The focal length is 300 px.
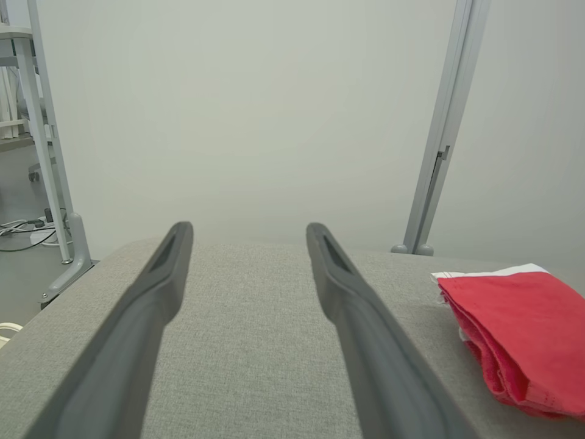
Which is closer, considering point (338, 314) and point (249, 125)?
point (338, 314)

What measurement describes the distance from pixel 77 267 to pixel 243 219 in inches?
23.16

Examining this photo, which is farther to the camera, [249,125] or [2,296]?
[2,296]

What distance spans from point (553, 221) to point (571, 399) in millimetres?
738

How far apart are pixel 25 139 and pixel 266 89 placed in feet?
11.005

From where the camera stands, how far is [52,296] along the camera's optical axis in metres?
0.792

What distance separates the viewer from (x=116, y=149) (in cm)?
76.7

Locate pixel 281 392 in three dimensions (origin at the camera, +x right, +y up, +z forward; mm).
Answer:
(-10, -154, 266)

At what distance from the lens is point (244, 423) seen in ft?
0.786

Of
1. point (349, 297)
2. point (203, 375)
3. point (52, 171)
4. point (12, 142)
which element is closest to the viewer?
point (349, 297)

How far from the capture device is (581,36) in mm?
634

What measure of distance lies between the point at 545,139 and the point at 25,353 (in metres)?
1.018

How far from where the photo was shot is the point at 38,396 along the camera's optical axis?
0.234 m

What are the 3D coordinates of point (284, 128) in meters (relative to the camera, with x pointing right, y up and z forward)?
(-0.019, 0.223, 0.725)

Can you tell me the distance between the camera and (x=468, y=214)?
80.2 centimetres

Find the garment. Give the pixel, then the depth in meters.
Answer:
(532, 328), 0.277 meters

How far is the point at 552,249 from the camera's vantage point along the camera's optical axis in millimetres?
827

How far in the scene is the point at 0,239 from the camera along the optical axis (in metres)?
1.125
